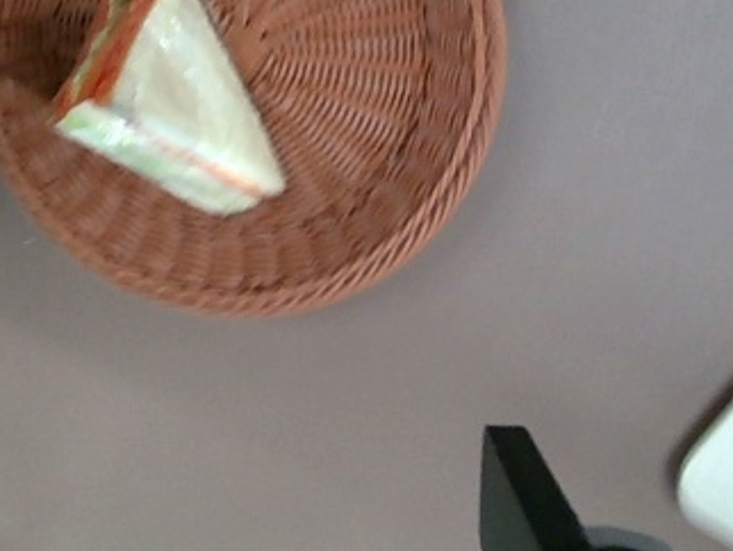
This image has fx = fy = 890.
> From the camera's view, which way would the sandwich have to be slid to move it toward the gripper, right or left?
right
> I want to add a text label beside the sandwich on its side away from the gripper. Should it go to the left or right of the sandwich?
left
